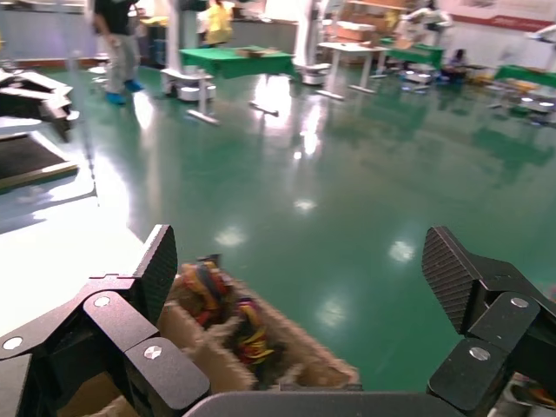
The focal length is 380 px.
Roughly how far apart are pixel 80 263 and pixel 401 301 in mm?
1608

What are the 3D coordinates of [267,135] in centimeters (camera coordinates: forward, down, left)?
(388.6, -74.0, 11.4)

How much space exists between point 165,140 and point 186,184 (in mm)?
948

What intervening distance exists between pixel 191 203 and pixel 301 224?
2.596ft

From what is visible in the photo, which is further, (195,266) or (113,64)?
(113,64)

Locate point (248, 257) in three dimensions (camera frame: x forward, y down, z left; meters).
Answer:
(2.209, 0.287, 0.171)

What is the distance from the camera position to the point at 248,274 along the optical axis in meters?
2.09

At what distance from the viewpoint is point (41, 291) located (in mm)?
845

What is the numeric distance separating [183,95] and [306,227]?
2848 millimetres

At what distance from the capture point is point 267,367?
18.62 inches

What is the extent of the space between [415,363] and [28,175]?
6.404 ft

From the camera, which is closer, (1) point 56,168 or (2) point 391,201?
(1) point 56,168

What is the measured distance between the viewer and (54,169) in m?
1.78

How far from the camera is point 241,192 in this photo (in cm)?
286.4

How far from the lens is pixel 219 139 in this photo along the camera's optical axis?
3.72m

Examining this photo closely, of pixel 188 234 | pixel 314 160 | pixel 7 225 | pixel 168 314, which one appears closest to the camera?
pixel 168 314

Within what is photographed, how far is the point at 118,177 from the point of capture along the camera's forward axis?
9.638ft

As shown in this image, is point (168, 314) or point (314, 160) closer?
point (168, 314)

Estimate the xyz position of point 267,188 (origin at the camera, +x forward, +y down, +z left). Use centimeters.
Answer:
(292.4, -15.0, 8.6)

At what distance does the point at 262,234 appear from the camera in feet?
7.92

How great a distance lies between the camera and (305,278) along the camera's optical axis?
2.09 meters

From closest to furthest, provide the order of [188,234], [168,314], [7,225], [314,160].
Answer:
[168,314]
[7,225]
[188,234]
[314,160]

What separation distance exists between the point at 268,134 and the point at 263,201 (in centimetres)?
135.9
